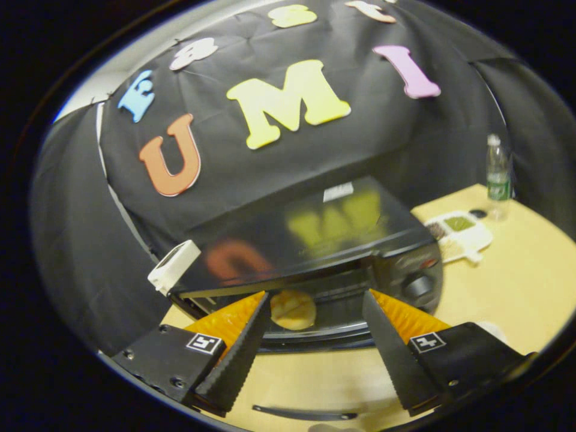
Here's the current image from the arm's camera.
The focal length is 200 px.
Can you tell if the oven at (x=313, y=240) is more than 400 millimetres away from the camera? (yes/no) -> No
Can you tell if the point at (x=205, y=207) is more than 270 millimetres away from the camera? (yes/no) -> Yes
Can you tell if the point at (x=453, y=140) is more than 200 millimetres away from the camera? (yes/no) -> Yes
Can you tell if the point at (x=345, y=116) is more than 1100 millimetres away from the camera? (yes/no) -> No
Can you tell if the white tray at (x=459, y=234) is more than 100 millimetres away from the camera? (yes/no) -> Yes
